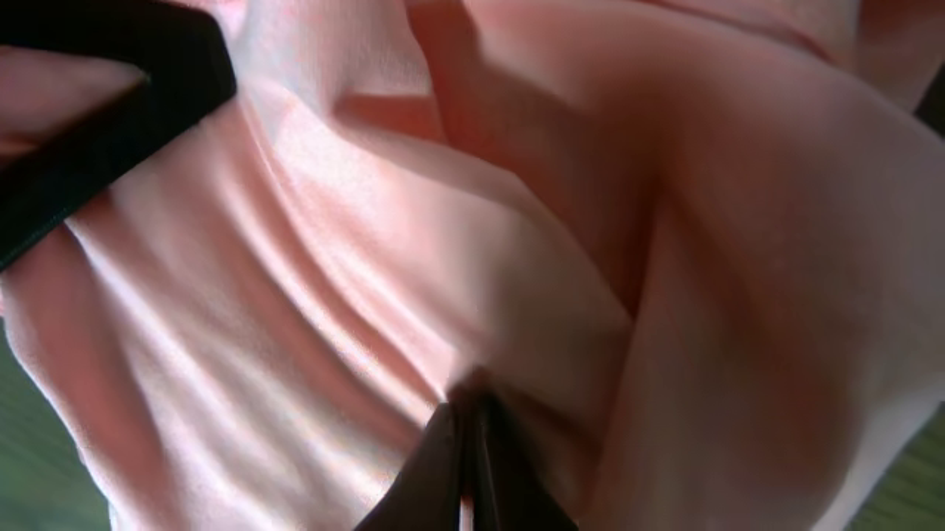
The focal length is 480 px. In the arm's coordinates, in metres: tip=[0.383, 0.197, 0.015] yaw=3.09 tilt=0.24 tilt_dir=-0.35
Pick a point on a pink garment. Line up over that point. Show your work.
Pink garment: at (595, 196)
Where the gripper would land: (480, 399)
Offset right in the image: about 0.021 m
Offset up in the image: about 0.044 m
Image right, in the arm's axes = (cos(yaw), sin(yaw)) = (cos(3.09), sin(3.09)) = (-0.999, 0.052)
Image up, in the arm's axes = (-sin(yaw), cos(yaw)) = (-0.052, -0.999)
Move = offset right * image right + offset up * image up = 0.021 * (-0.999, 0.052) + 0.044 * (-0.052, -0.999) = (-0.023, -0.043) m
Target = tip + move = (0.383, 0.197) + (-0.023, -0.043) = (0.360, 0.154) m
Length of the move = sqrt((-0.023)^2 + (-0.043)^2) = 0.049 m
Lined up before the move (within 0.02 m)? 0.049 >= 0.02, so no
